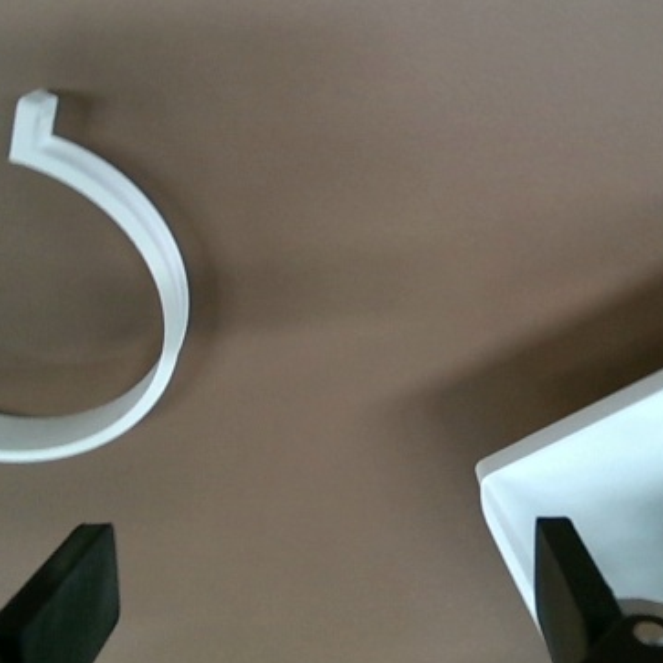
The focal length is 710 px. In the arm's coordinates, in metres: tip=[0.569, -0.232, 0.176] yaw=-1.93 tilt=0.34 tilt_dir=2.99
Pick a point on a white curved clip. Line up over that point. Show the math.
White curved clip: at (172, 300)
Going straight down, the gripper lands at: (322, 240)
Error right in the image: about -0.068 m
Error up in the image: about -0.018 m
Image right, in the arm's axes = (cos(yaw), sin(yaw)) = (cos(-1.93), sin(-1.93)) = (-0.352, -0.936)
Image up, in the arm's axes = (-sin(yaw), cos(yaw)) = (0.936, -0.352)
Move = error right * image right + error up * image up = -0.068 * (-0.352, -0.936) + (-0.018) * (0.936, -0.352) = (0.007, 0.070) m
Goal = tip + move = (0.569, -0.232) + (0.007, 0.070) = (0.576, -0.162) m
Distance to move = sqrt(0.007^2 + 0.070^2) = 0.070 m
Lined up to begin with (within 0.02 m)? 0.070 >= 0.02, so no
